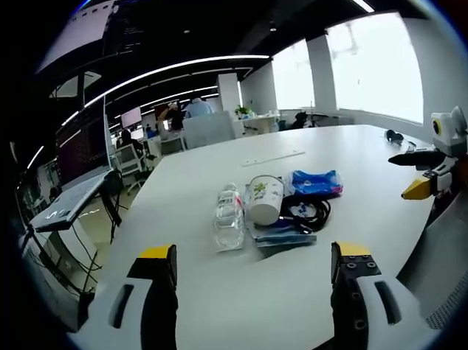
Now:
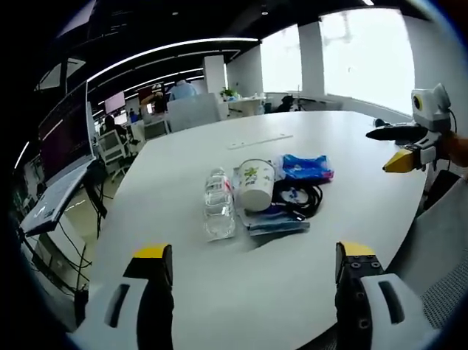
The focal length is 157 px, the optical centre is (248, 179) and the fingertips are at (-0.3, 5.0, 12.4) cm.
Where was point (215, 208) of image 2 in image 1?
[225, 221]
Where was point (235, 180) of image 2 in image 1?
[246, 195]
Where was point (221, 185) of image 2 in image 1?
[231, 199]
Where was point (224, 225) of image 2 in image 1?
[233, 237]
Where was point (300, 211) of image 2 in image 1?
[307, 225]
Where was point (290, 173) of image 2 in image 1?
[300, 189]
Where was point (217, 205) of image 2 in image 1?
[227, 218]
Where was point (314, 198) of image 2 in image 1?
[322, 212]
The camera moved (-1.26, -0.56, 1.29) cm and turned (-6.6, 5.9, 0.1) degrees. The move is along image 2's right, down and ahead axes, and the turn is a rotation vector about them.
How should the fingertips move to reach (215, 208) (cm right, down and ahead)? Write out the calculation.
In image 1: (225, 221)
Lens distortion: small
Without the rotation = (225, 221) rotated by (6.6, -5.9, -0.1) degrees = (209, 203)
Parallax in x = 209 − 215 = -6 px, too small to triangulate
Depth by eye ≈ 24.2 cm
Right of the camera ≈ -5.3 cm
Down from the camera ≈ 4.5 cm
Offset = (right, down, depth) − fingertips = (-5.3, 4.5, 24.2) − (-0.3, 5.0, 12.4) = (-5.0, -0.5, 11.8) cm
Is that point where the fingertips would close? no
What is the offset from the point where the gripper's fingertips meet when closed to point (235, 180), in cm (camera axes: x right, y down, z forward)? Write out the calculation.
In image 1: (246, 195)
Lens distortion: small
Without the rotation = (246, 195) rotated by (6.6, -5.9, -0.1) degrees = (230, 177)
Parallax in x = 230 − 235 = -5 px, too small to triangulate
Depth by eye ≈ 37.5 cm
Right of the camera ≈ -3.1 cm
Down from the camera ≈ 0.0 cm
Offset = (right, down, depth) − fingertips = (-3.1, 0.0, 37.5) − (-0.3, 5.0, 12.4) = (-2.8, -5.0, 25.1) cm
Is that point where the fingertips would close? no
